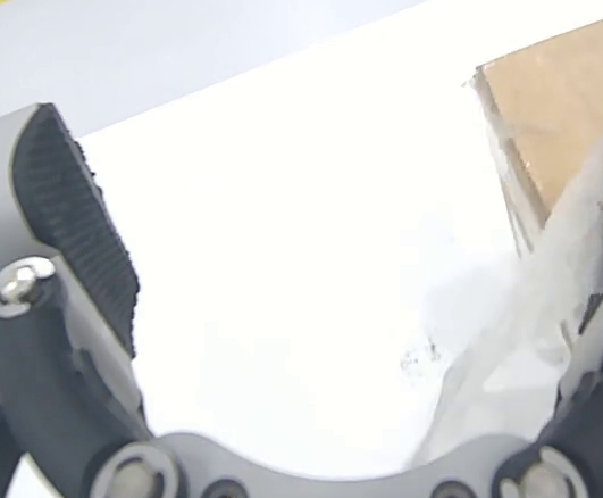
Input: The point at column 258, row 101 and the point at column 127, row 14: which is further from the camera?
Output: the point at column 127, row 14
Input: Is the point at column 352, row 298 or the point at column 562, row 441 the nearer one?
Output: the point at column 562, row 441
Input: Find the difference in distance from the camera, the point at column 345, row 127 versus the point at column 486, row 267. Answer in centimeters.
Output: 8.2 centimeters
